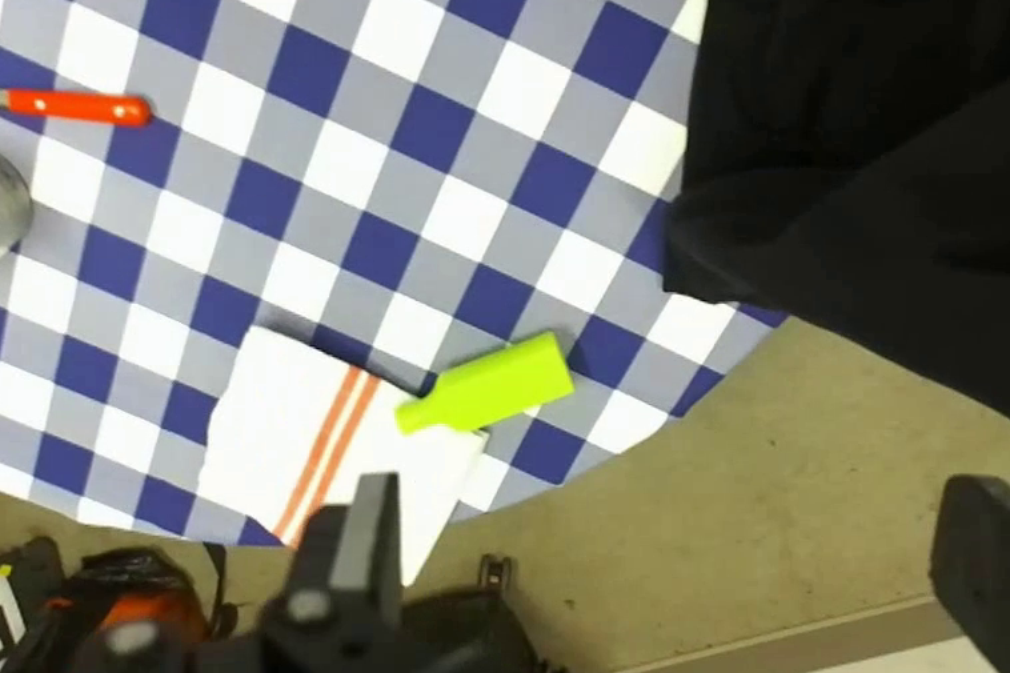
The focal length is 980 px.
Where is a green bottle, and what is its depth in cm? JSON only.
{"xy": [500, 385], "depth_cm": 63.2}
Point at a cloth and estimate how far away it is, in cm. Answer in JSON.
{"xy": [304, 415], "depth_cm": 66.8}
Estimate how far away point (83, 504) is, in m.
0.747
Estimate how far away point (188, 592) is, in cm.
167.3
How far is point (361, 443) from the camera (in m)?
0.673
